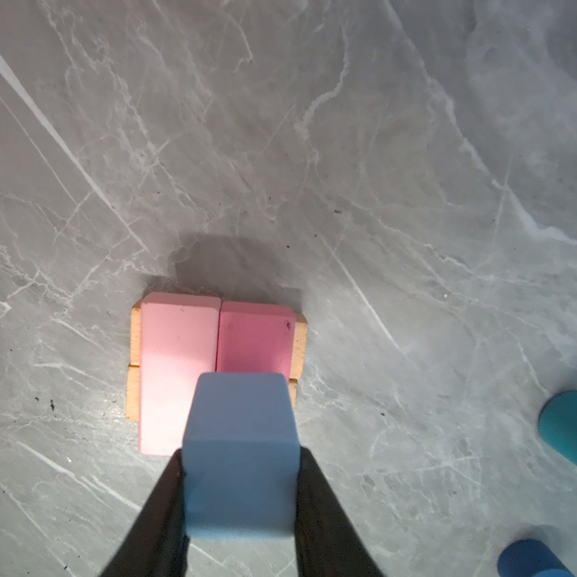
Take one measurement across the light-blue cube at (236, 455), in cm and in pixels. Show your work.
Real size: about 3.0 cm
Edges: (181, 455), (300, 455)
Size in pixels = 300 - 181 = 119 px
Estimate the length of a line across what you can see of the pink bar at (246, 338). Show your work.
Real size: about 2.8 cm
Edges: (219, 336), (292, 342)
Size in pixels = sqrt((292 - 219)^2 + (342 - 336)^2) = 73 px
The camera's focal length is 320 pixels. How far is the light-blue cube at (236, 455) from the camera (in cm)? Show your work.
Depth = focal length * real size / size in pixels = 320 * 3.0 / 119 = 8.1 cm
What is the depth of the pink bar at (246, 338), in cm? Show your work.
Depth = focal length * real size / size in pixels = 320 * 2.8 / 73 = 12.3 cm
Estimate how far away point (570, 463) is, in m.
0.17
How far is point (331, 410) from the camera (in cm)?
16.1
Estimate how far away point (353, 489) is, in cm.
17.0
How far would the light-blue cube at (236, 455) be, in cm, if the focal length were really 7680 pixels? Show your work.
Depth = focal length * real size / size in pixels = 7680 * 3.0 / 119 = 193.6 cm
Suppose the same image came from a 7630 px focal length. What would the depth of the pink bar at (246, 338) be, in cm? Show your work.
Depth = focal length * real size / size in pixels = 7630 * 2.8 / 73 = 292.7 cm
